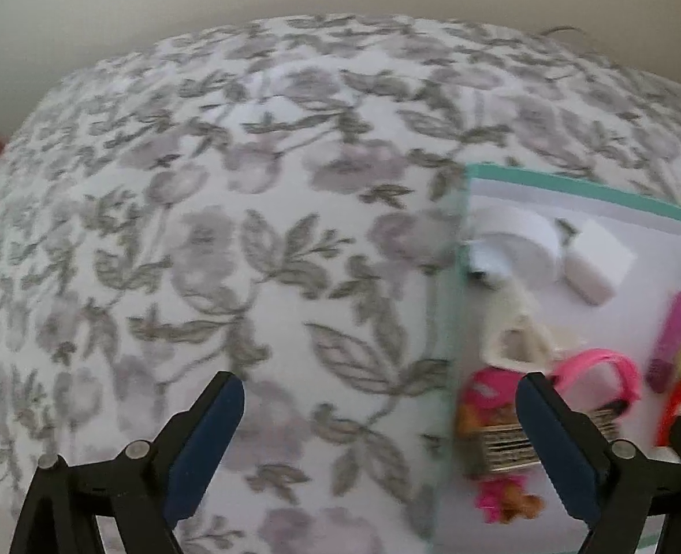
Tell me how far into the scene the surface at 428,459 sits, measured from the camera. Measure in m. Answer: Estimated at 0.168 m.
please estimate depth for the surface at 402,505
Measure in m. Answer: 0.159 m from the camera.
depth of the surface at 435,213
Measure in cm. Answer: Roughly 23.2 cm from the viewpoint.
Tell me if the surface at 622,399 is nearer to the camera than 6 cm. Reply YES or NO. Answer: NO
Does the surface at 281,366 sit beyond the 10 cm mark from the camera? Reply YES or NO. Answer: YES
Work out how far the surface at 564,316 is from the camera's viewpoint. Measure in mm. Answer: The surface at 564,316 sits about 185 mm away.
